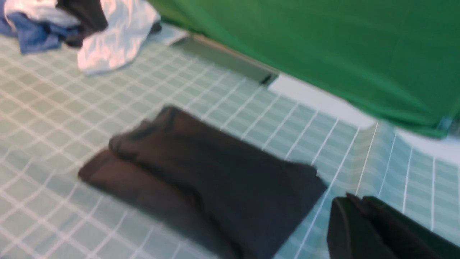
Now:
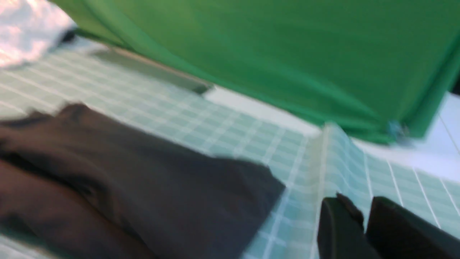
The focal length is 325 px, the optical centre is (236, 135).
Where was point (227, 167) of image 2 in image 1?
[280, 171]
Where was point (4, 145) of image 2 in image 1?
[130, 157]
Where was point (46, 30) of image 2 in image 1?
[140, 27]
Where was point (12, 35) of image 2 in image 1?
[117, 37]
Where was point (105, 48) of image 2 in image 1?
[185, 35]
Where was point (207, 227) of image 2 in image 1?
[261, 224]
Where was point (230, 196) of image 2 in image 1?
[280, 199]
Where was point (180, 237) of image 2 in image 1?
[242, 232]
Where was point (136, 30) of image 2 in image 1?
[211, 20]
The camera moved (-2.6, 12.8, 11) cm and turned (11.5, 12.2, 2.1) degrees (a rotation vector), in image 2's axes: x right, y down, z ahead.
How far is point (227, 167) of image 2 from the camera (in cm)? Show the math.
In image 1: (280, 171)
Lens distortion: small
Without the rotation = (280, 171) rotated by (-11.5, -12.2, -2.1) degrees = (213, 239)
Disparity in y = 239 - 167 = 72 px
Pixels from centre = 239 - 135 = 104 px
Depth = (focal length * move down - pixels from centre * move ahead) / disparity = (325 * 12.8 - 104 * 11) / 72 = (4160 - 1144) / 72 = 3016 / 72 = 41.9 cm
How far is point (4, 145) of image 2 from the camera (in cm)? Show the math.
In image 1: (130, 157)
Lens distortion: small
Without the rotation = (130, 157) rotated by (-11.5, -12.2, -2.1) degrees = (42, 236)
Disparity in y = 236 - 145 = 91 px
Pixels from centre = 236 - 135 = 101 px
Depth = (focal length * move down - pixels from centre * move ahead) / disparity = (325 * 12.8 - 101 * 11) / 91 = (4160 - 1111) / 91 = 3049 / 91 = 33.5 cm
